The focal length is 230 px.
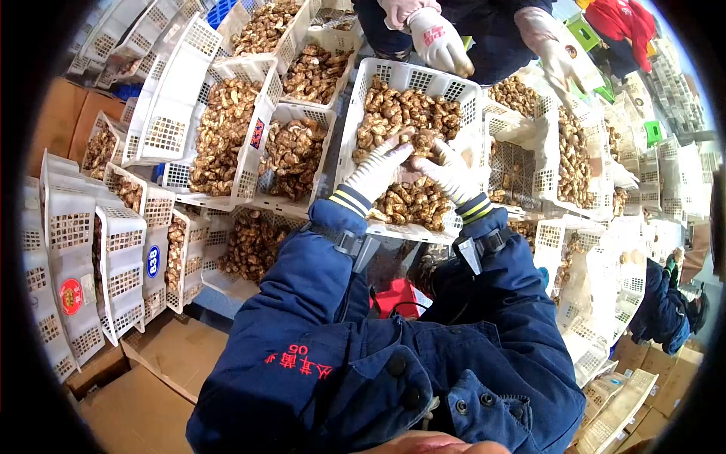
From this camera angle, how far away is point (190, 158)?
0.632 metres

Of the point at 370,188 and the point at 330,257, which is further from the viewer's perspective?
the point at 370,188

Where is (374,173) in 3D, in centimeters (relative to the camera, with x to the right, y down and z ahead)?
(-0.2, -8.0, 36.3)

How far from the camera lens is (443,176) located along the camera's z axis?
0.373 m

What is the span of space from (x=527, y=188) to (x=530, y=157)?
0.517ft

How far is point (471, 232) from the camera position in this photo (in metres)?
0.362

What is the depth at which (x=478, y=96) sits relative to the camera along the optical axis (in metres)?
0.557

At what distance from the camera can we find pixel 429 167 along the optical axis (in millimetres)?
377

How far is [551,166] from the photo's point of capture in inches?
24.03

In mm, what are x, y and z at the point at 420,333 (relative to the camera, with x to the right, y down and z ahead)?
(59, 144, 277)

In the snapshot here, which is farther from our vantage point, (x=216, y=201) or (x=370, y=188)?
(x=216, y=201)

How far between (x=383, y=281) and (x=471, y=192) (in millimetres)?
612

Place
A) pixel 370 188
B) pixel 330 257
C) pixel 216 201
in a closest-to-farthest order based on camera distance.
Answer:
pixel 330 257, pixel 370 188, pixel 216 201

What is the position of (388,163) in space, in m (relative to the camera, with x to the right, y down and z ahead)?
(0.022, -0.099, 0.366)

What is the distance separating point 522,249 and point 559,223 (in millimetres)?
473

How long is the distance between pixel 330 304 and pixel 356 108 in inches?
19.10

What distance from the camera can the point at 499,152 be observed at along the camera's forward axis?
2.908ft

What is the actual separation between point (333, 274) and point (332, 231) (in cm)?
6.3

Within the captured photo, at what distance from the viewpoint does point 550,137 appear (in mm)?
610

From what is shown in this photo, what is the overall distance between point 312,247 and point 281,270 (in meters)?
0.057

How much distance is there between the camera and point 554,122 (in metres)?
0.583

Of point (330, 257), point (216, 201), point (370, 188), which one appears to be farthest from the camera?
point (216, 201)
